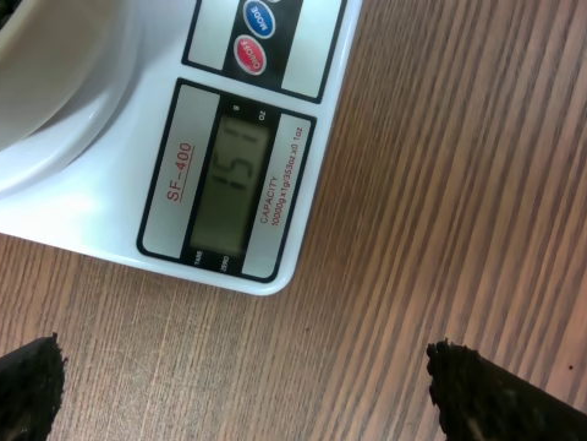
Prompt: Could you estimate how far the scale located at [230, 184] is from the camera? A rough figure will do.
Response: Around 0.15 meters.

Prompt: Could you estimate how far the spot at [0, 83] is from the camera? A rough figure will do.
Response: Around 0.07 meters.

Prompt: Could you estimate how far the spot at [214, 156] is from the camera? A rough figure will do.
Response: Around 0.15 meters.

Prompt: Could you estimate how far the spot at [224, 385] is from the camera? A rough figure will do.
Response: Around 0.17 meters.

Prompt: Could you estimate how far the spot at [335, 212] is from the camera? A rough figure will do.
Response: Around 0.17 meters.

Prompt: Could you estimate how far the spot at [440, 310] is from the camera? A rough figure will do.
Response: Around 0.18 meters.

